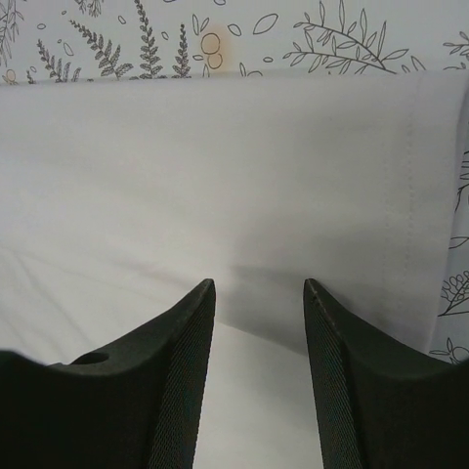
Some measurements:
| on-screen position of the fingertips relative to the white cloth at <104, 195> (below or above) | Below. |
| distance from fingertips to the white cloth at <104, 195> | 104 millimeters. |
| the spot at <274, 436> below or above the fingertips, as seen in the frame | Below. |
